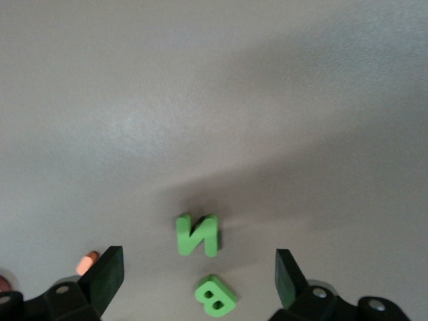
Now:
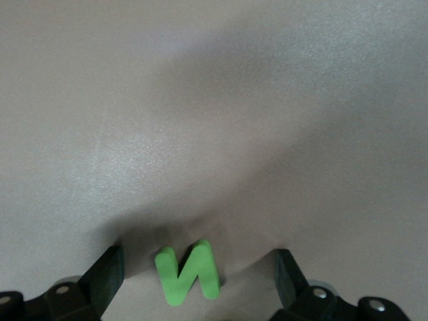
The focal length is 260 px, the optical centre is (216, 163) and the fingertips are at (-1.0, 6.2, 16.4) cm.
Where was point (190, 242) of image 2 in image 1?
[203, 214]
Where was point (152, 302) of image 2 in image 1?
[167, 249]
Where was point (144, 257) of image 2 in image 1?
[167, 216]
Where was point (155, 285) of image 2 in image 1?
[172, 238]
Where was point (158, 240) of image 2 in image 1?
[181, 207]
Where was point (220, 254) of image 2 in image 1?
[223, 228]
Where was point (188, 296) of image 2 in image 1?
[194, 251]
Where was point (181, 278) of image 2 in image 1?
[191, 238]
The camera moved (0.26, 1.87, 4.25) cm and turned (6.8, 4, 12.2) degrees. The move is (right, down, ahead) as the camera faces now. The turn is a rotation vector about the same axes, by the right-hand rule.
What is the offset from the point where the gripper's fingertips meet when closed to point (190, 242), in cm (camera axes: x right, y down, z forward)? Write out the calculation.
Same point in image 1: (203, 214)
Lens distortion: small
Without the rotation = (203, 214) rotated by (-6.8, -4, -12.2) degrees = (199, 251)
Shift in x = 199 − 190 = 9 px, too small to triangulate
Estimated depth ≈ 14.5 cm
Right of the camera = (x − centre x) × depth / focal length = (190 − 216) × 14.5 / 260 = -1.4 cm
Down from the camera = (y − centre y) × depth / focal length = (242 − 163) × 14.5 / 260 = 4.4 cm
From the fingertips = (right, down, depth) − fingertips = (-1.4, 4.4, 14.5) − (-1.0, 6.2, 16.4) = (-0.4, -1.8, -1.9) cm
Between the fingers? no
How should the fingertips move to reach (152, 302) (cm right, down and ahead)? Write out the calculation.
Same point in image 1: (167, 249)
Lens distortion: small, but the shift is too small to rely on once the turn is undone
Estimated depth ≈ 15.1 cm
Right of the camera ≈ -3.8 cm
Down from the camera ≈ 8.2 cm
From the fingertips = (right, down, depth) − fingertips = (-3.8, 8.2, 15.1) − (-1.0, 6.2, 16.4) = (-2.8, 2.0, -1.3) cm
Between the fingers? maybe
